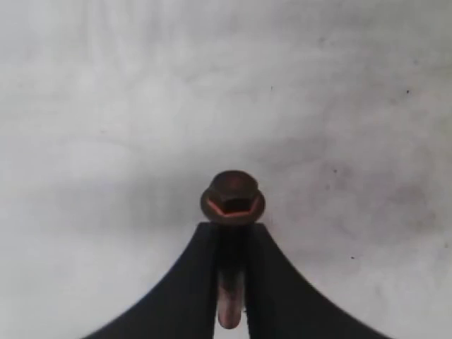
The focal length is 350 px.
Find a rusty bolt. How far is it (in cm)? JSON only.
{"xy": [233, 201], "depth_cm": 10.1}
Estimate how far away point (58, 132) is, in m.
0.136
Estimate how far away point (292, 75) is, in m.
0.131
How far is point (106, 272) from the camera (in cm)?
15.3
